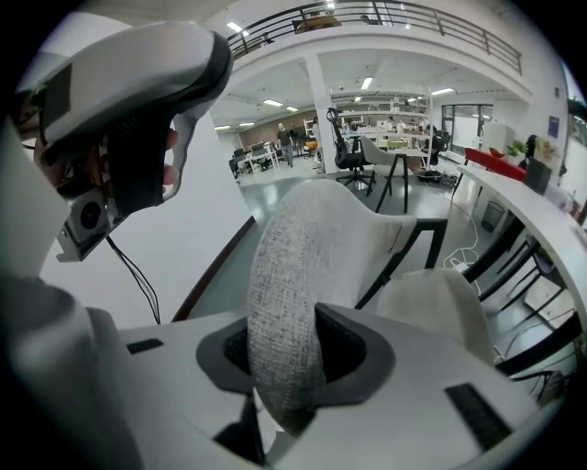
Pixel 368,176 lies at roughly 1.96 metres from the camera.
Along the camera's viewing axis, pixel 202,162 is 1.02 metres out.
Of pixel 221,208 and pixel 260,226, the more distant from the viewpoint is pixel 260,226.
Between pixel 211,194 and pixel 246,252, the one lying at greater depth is pixel 246,252.
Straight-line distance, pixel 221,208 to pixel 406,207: 1.97 metres.
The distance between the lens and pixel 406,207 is 1.27 metres.
